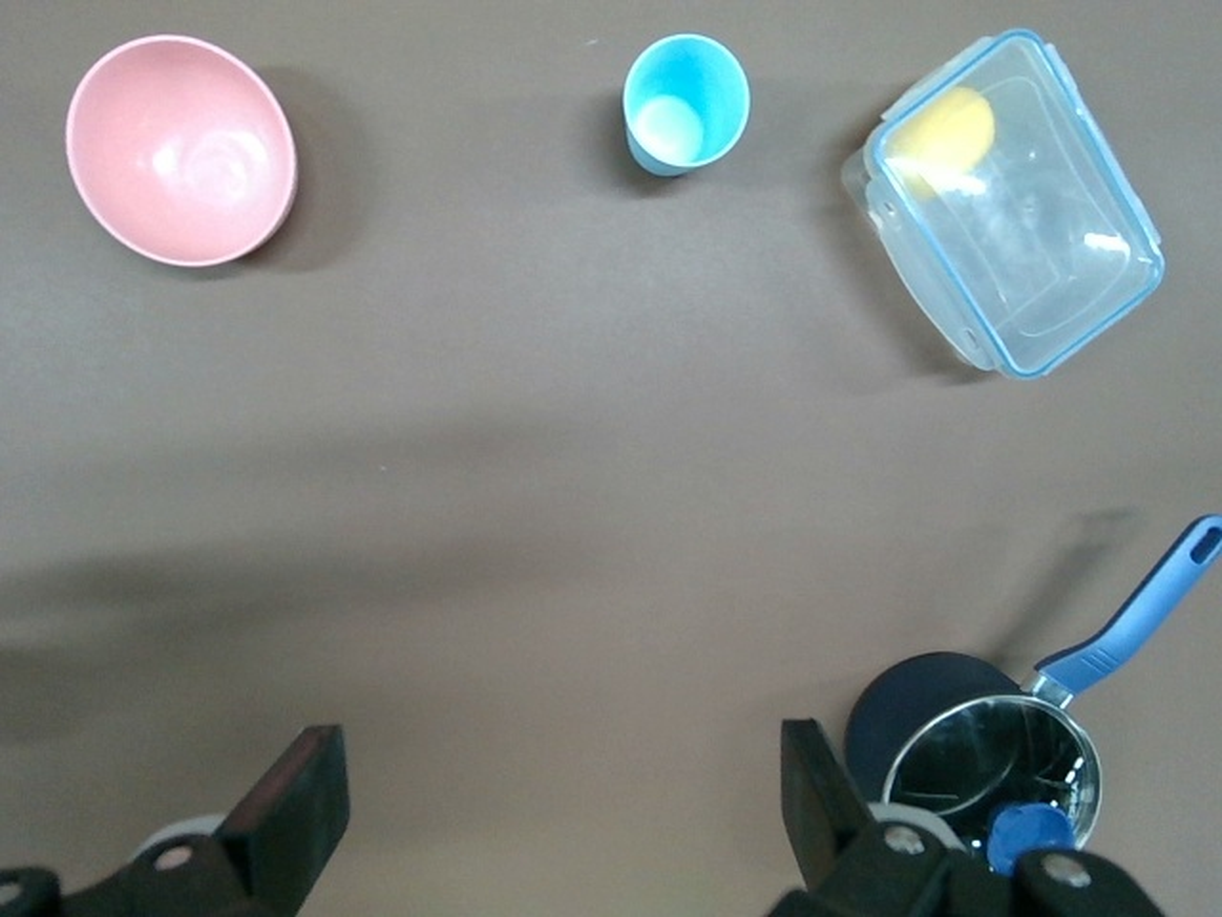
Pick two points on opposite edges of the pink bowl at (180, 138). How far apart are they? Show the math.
Actual size ≈ 13.3 cm
Edges: (67, 151), (294, 151)
Size in the image = 294 - 67 = 227 px
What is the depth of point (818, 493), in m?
0.578
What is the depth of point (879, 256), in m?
0.551
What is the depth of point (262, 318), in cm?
52.2
